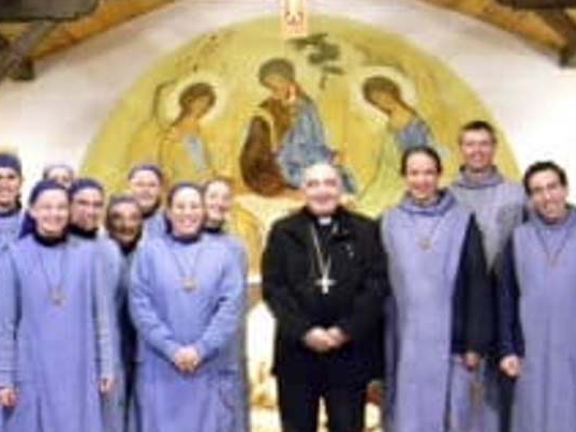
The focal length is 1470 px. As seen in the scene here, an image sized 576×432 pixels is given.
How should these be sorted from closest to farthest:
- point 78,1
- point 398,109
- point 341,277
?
point 341,277, point 78,1, point 398,109

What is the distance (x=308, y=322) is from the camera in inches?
260

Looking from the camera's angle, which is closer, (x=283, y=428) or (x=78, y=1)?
(x=283, y=428)

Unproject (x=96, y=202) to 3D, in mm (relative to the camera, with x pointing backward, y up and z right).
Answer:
(-6401, 61, -842)

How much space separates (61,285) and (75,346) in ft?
0.87

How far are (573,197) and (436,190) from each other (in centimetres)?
634

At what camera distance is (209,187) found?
6878 mm

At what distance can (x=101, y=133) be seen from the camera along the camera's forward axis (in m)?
13.2

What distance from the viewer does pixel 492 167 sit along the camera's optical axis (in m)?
7.18

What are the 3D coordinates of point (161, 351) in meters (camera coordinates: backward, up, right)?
(-6.36, -0.59, -0.55)

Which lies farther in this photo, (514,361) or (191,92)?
(191,92)

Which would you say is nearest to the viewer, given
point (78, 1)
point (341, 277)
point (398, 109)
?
point (341, 277)

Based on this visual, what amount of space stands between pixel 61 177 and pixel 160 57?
641cm

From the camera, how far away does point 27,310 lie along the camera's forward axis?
614cm

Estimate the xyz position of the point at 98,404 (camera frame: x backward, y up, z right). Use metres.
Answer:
(-6.19, -0.80, -0.81)

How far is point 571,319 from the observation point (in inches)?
266

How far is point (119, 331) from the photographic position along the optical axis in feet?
21.4

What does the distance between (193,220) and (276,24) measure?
275 inches

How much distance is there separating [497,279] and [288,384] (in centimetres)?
110

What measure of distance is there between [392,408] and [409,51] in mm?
6716

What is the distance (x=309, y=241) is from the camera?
6.74 meters

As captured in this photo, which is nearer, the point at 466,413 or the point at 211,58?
the point at 466,413

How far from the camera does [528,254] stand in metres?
6.83
